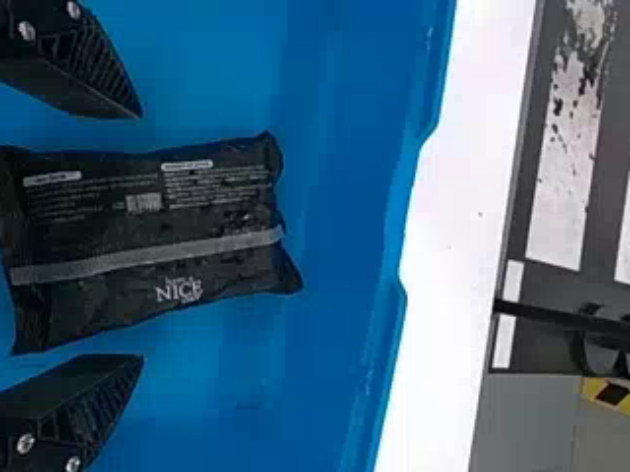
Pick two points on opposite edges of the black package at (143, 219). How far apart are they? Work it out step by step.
Real size ≈ 12.6 cm
Endpoints: (0, 251), (275, 190)
Apparent size = sqrt((275 - 0)^2 + (251 - 190)^2) = 282 px
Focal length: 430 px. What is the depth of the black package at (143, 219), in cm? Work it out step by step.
Distance = focal length * real size / apparent size = 430 * 12.6 / 282 = 19.2 cm
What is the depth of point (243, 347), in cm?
25.6
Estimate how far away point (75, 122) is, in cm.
20.6
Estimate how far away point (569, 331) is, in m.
1.87
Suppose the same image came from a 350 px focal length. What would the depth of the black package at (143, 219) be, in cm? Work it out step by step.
Distance = focal length * real size / apparent size = 350 * 12.6 / 282 = 15.6 cm
